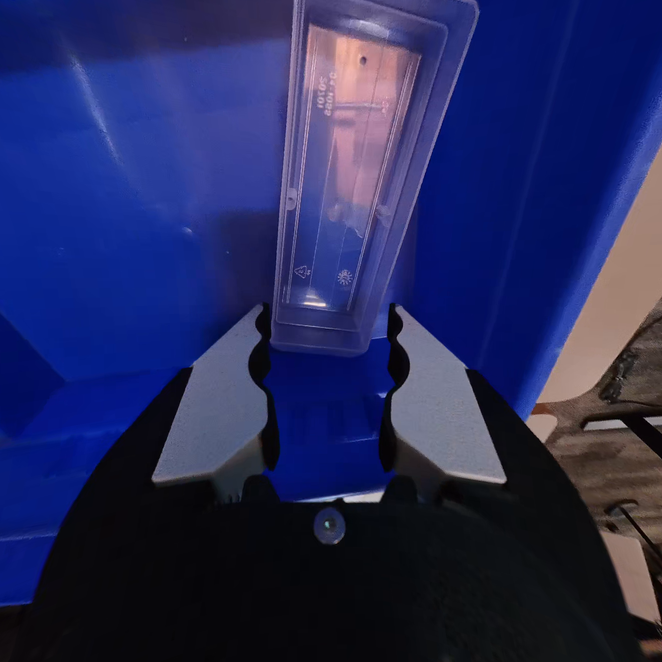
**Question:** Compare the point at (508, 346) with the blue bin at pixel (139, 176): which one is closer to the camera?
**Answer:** The point at (508, 346).

